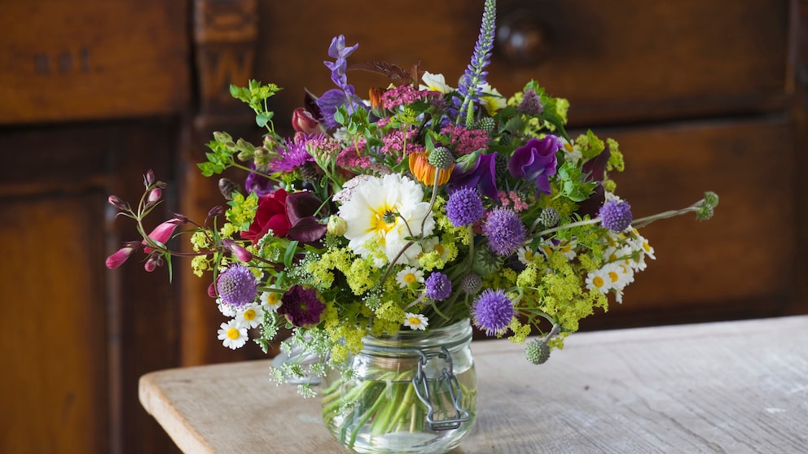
Guess how far the surface at [604, 269] is from the lens. (in m)
=> About 0.82 meters
Tell me how far into the scene the drawer knob at [522, 38] sits, measured from the camera. (in m)
=> About 1.30 meters
Say how much deeper the cabinet drawer at [736, 225] sits than the metal wire bail clasp at [439, 386]. (in m)
=> About 0.64 meters
